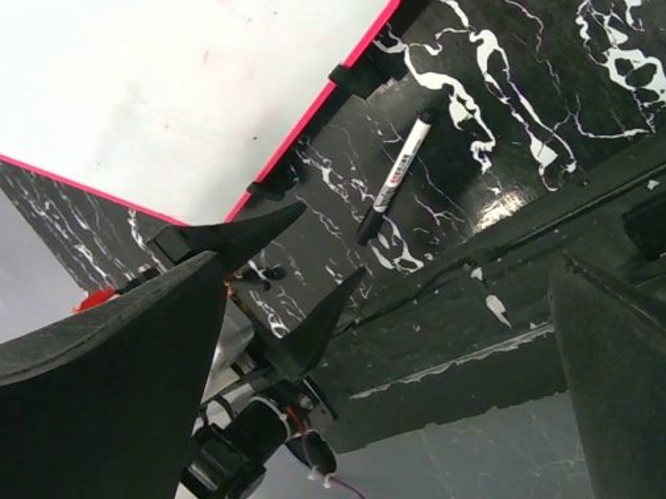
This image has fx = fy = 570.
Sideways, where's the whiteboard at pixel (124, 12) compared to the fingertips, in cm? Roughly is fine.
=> left 16
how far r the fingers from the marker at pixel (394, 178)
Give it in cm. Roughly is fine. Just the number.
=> 28
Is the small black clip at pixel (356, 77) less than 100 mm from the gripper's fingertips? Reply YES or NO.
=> NO
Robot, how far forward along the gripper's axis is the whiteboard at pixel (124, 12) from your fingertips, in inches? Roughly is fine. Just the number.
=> 9
